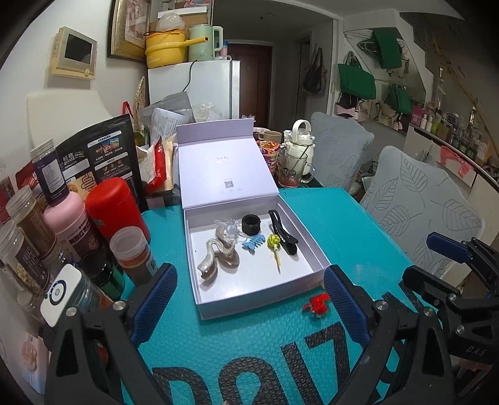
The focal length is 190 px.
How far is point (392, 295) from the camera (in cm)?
27.8
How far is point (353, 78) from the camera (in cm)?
130.2
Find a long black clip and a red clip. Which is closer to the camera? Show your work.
Long black clip: pixel (282, 232), depth ≈ 39.5 cm
Red clip: pixel (317, 304), depth ≈ 26.4 cm
Depths: 26.4 < 39.5
Closer: red clip
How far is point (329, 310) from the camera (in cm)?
27.5
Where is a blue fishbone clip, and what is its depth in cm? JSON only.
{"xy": [252, 244], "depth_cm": 38.1}
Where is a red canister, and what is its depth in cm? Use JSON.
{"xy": [115, 212], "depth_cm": 28.6}
